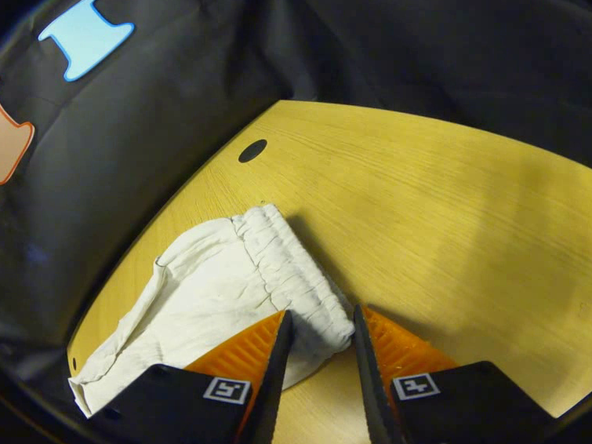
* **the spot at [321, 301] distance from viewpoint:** 13.1 centimeters
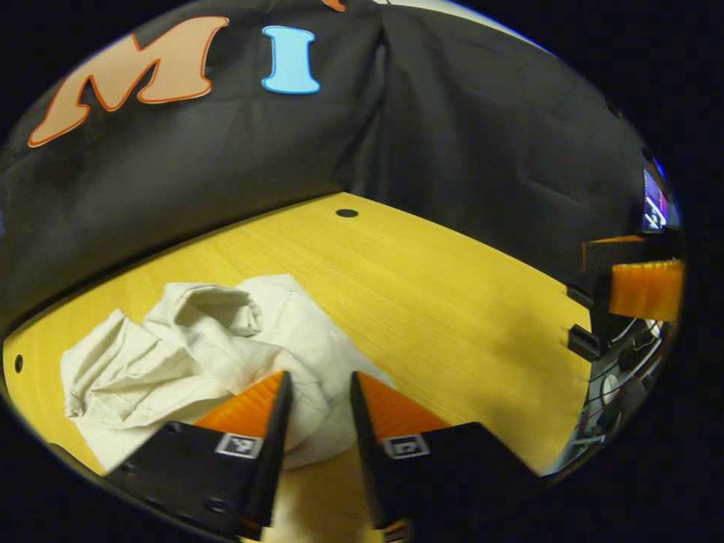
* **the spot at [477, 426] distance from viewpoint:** 6.9 centimeters
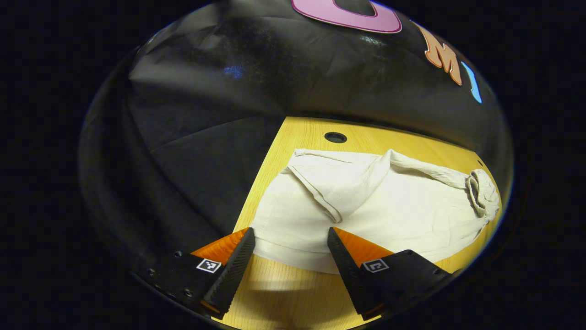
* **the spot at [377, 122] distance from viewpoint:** 33.6 centimeters
